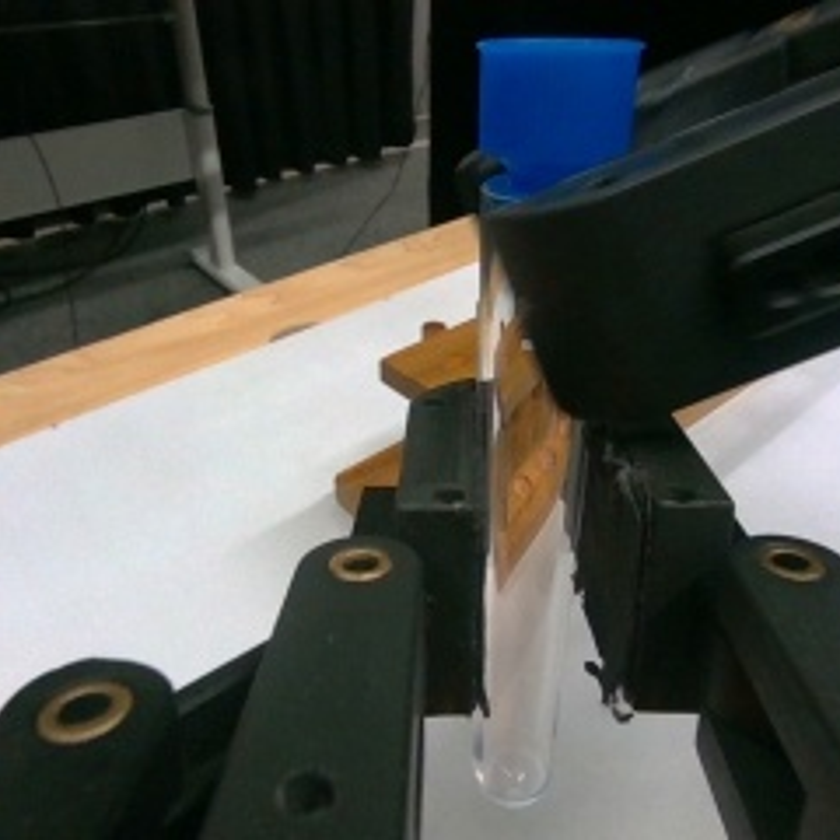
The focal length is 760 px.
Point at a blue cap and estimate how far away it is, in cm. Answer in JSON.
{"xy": [558, 82], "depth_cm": 6.7}
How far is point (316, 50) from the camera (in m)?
2.275
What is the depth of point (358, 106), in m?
2.486
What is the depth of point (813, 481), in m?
0.339
